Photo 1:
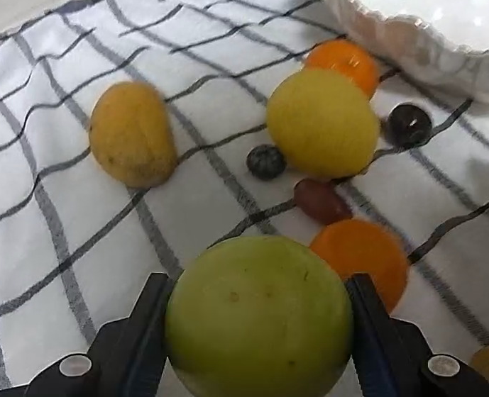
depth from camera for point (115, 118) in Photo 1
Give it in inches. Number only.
9.2

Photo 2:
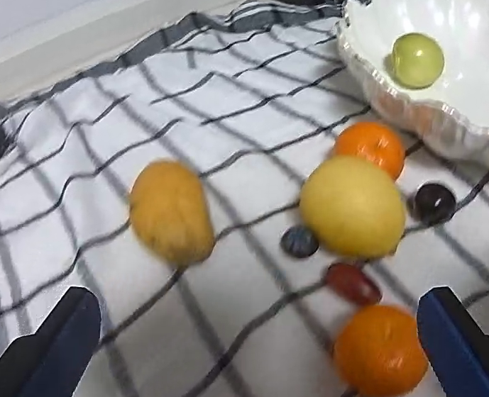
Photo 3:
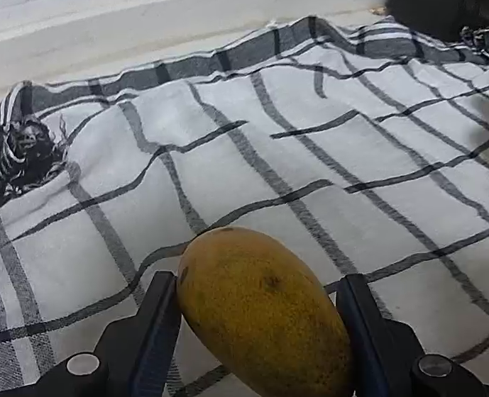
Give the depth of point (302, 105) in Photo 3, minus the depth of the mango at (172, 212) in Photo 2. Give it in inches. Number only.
2.0

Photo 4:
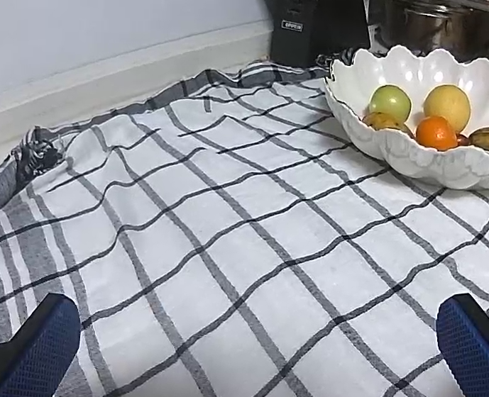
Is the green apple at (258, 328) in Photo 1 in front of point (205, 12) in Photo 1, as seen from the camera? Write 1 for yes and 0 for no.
1

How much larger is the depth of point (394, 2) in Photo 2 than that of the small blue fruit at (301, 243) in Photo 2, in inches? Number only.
5.6

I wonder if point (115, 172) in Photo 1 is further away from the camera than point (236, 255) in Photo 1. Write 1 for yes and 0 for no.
1

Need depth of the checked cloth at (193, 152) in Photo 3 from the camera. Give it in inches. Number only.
10.2

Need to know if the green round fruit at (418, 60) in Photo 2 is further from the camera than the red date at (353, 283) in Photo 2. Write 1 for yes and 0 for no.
1

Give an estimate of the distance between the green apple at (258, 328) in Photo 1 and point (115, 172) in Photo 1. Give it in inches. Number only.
6.6

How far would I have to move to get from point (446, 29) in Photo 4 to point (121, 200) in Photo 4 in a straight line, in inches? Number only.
23.9

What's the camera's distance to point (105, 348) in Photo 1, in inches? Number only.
3.3

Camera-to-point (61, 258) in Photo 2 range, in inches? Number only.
10.5

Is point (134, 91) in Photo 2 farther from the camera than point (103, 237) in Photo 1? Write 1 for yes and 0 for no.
1

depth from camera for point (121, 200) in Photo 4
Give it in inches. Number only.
15.1

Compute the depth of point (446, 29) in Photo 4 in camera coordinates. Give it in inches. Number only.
25.8

